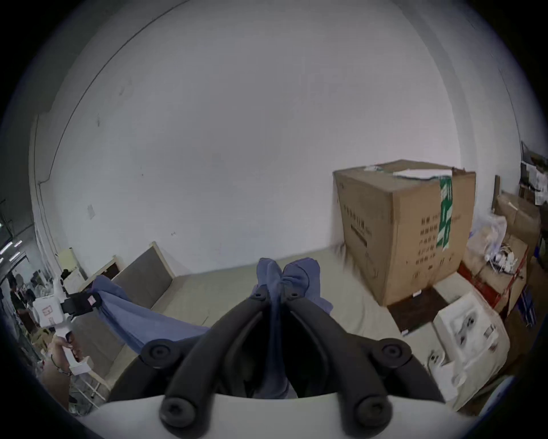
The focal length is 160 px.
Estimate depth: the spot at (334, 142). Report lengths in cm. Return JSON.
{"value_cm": 86.5}

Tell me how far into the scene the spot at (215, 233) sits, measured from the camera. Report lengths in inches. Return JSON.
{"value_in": 44.0}

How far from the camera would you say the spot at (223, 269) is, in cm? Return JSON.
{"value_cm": 121.8}

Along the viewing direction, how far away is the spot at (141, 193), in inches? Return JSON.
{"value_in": 40.7}

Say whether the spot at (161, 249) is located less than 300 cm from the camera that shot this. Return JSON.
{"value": true}

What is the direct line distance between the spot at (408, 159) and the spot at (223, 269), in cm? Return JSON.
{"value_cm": 163.6}

